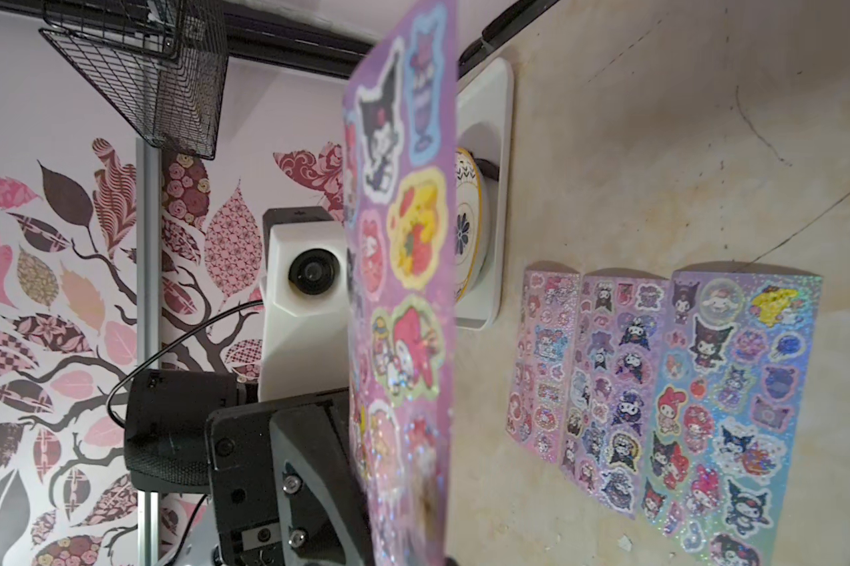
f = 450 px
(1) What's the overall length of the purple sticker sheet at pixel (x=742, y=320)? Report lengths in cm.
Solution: Roughly 17 cm.
